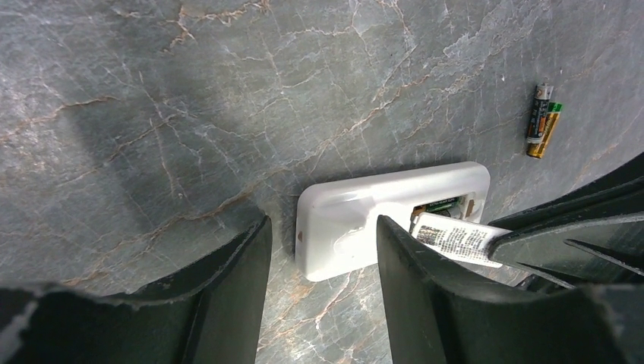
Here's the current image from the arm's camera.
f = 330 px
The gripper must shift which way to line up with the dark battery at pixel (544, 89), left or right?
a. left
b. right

b

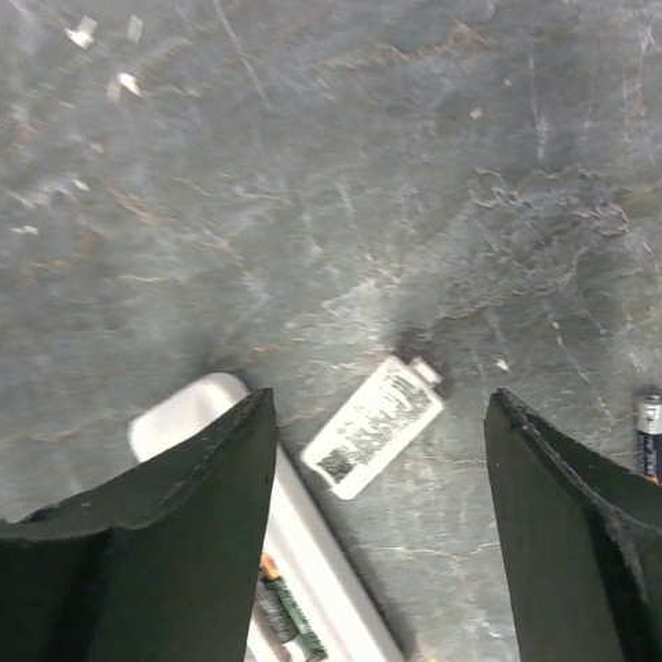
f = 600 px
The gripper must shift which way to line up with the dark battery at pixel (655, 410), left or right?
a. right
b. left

a

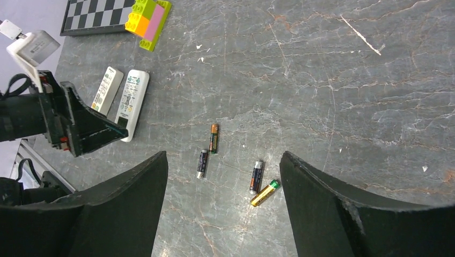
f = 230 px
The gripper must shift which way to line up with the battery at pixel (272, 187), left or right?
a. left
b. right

b

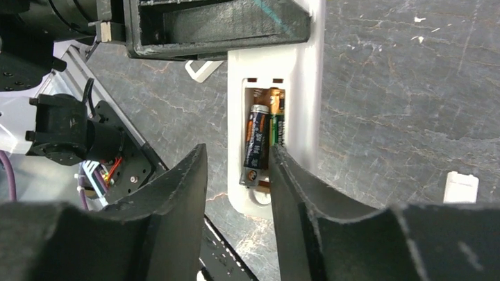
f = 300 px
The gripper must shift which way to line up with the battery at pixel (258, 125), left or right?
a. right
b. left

a

